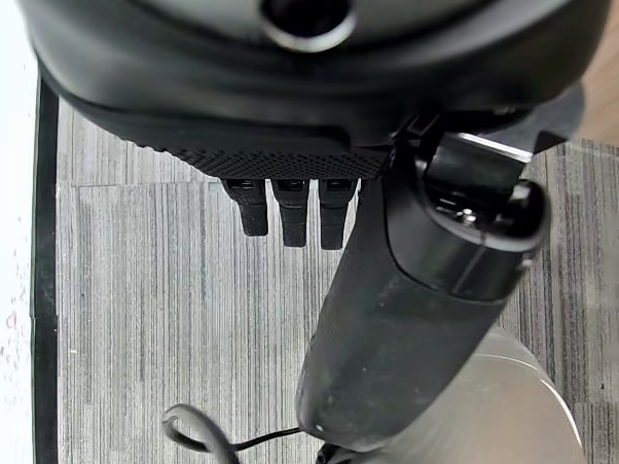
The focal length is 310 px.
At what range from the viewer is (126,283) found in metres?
0.678

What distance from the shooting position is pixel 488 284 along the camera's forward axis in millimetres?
60

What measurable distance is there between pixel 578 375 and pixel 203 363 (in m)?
0.751

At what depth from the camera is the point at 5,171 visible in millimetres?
636

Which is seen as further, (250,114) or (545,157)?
(545,157)

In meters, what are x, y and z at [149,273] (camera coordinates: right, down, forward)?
(-0.338, 0.088, 0.676)

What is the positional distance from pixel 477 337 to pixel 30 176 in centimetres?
88.5

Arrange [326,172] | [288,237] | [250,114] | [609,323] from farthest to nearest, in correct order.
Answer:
[609,323] > [288,237] > [326,172] > [250,114]

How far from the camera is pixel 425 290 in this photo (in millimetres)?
65

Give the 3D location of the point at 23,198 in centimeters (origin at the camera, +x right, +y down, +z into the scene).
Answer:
(-58.6, -6.9, 66.6)

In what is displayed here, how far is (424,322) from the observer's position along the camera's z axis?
0.070 m

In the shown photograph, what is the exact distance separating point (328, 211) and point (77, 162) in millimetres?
786

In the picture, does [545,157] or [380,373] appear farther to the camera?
[545,157]

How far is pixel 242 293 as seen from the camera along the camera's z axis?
0.656 metres

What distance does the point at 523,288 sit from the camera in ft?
2.001

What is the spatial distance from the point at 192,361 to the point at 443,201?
0.702 meters

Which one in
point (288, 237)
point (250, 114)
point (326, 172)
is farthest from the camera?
point (288, 237)

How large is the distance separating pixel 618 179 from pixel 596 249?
15.0cm

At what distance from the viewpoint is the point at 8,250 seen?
63.3 cm

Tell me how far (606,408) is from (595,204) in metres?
0.405

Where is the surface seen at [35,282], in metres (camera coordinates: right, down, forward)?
(-0.568, 0.105, 0.669)

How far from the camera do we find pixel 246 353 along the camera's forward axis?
643 millimetres

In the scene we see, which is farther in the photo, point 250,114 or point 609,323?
point 609,323
